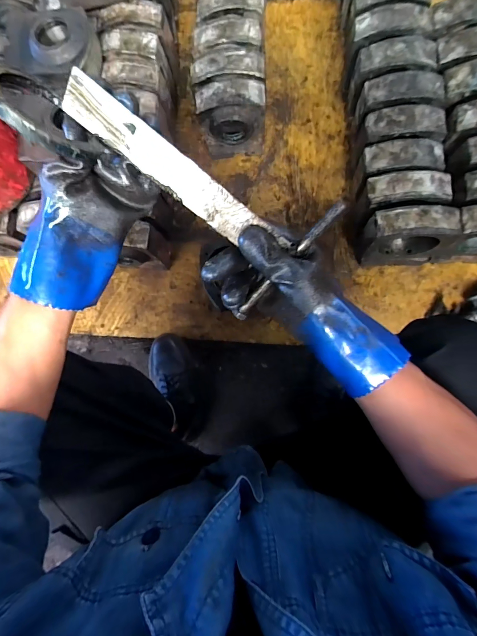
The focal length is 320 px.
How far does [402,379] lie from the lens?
32.0 cm

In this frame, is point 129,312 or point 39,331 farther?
point 129,312

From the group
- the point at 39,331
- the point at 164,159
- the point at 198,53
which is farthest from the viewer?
the point at 198,53

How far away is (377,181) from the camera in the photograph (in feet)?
2.28

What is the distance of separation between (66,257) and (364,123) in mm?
725

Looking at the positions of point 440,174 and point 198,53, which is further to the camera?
point 198,53

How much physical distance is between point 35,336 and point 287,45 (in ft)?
3.59

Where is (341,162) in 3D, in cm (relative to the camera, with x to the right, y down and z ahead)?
(28.6, -43.2, 89.5)

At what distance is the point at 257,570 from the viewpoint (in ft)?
0.93

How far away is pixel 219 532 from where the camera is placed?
25.0 centimetres

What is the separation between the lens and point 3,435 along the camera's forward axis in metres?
0.30

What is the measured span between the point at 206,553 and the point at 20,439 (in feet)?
0.68

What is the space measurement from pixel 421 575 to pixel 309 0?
4.449 ft

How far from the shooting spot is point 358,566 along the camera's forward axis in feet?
0.91

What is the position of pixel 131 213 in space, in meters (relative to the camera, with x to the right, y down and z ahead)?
(-0.116, -0.113, 0.348)

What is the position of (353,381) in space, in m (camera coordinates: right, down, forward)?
(0.112, 0.062, 0.314)

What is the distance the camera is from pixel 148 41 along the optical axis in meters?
0.77

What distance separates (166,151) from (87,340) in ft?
2.44

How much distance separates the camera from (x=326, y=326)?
0.31 m

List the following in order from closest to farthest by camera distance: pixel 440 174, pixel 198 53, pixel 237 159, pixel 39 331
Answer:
pixel 39 331 < pixel 440 174 < pixel 198 53 < pixel 237 159

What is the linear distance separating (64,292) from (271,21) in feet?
3.65

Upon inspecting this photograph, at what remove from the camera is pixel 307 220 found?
0.89 m

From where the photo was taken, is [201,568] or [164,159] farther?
[164,159]
